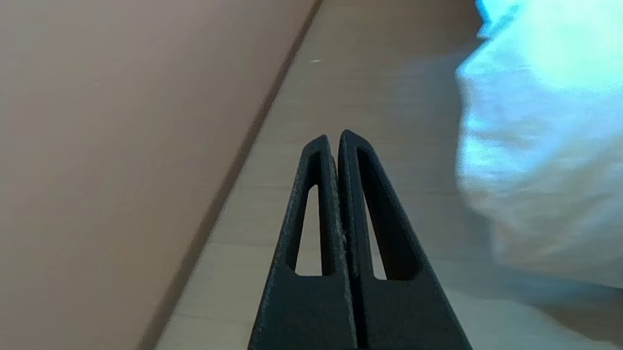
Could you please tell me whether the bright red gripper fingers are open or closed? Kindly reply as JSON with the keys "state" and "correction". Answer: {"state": "closed", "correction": "The gripper fingers are black, not bright red."}
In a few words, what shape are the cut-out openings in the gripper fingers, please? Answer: Narrow, roughly triangular.
Between the surface at x=247, y=99 and the spot at x=583, y=122, what's the distance in millimetres? Just the number. Answer: 1011
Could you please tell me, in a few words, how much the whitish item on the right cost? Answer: Sorry, the photo can't show that.
Range to the surface at x=395, y=108 in millimetres? Just the number. Answer: 1350
